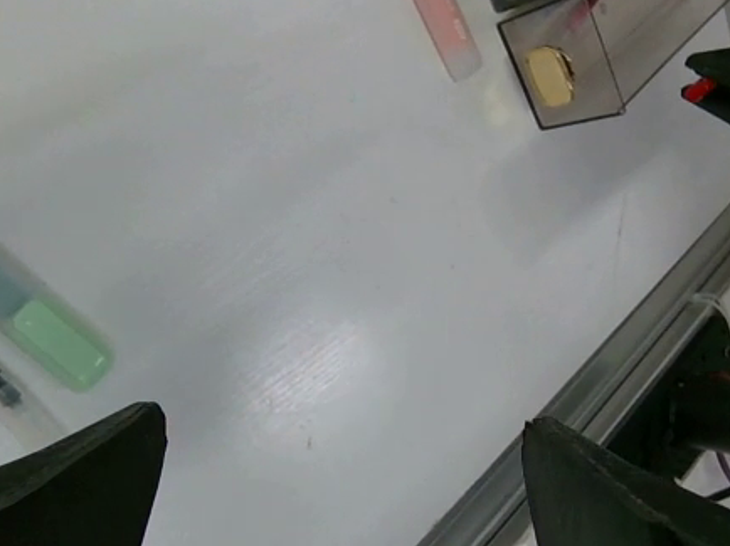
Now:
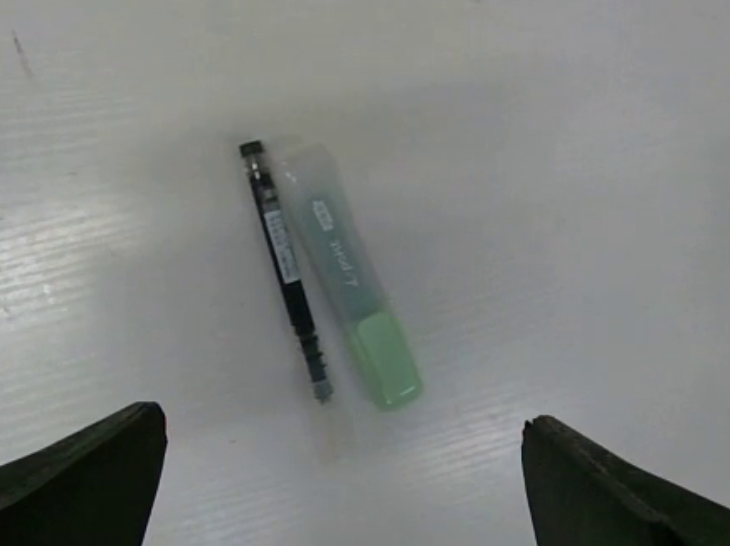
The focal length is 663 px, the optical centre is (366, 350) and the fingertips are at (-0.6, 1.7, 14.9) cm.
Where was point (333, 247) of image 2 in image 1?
out of view
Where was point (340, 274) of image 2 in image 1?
out of view
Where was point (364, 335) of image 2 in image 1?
[24, 327]
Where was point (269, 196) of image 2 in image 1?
out of view
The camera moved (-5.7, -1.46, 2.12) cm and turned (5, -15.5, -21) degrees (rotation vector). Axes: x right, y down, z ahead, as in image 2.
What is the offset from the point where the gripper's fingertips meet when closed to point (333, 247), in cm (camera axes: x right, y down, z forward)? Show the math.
In image 1: out of view, so can't triangulate
Depth by eye ≈ 27.6 cm
Right of the camera = (x − centre x) × depth / focal length = (333 − 366) × 27.6 / 663 = -1.4 cm
Down from the camera = (y − centre y) × depth / focal length = (247 − 350) × 27.6 / 663 = -4.3 cm
From the fingertips = (right, down, depth) − fingertips = (-1.4, -4.3, 27.6) − (-0.6, 1.7, 14.9) = (-0.8, -6.0, 12.7) cm
Between the fingers? no
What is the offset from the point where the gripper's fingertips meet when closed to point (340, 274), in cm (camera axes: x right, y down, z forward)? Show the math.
In image 1: out of view, so can't triangulate
Depth by eye ≈ 27.9 cm
Right of the camera = (x − centre x) × depth / focal length = (340 − 366) × 27.9 / 663 = -1.1 cm
Down from the camera = (y − centre y) × depth / focal length = (274 − 350) × 27.9 / 663 = -3.2 cm
From the fingertips = (right, down, depth) − fingertips = (-1.1, -3.2, 27.9) − (-0.6, 1.7, 14.9) = (-0.5, -4.9, 13.0) cm
Between the fingers? no
